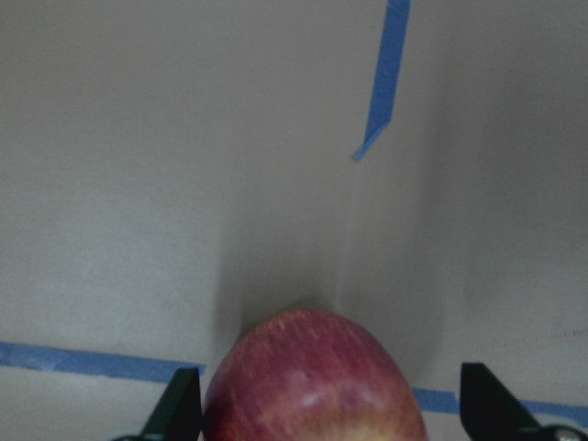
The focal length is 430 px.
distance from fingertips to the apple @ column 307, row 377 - 30 mm
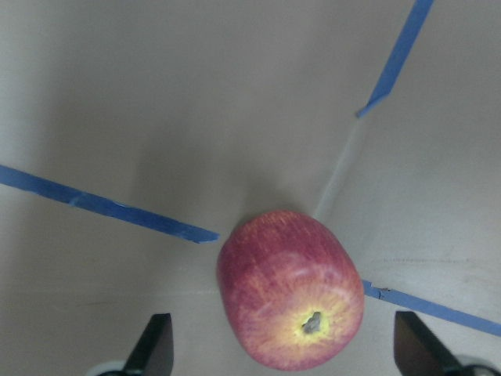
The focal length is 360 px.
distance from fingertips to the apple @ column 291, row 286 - 16 mm
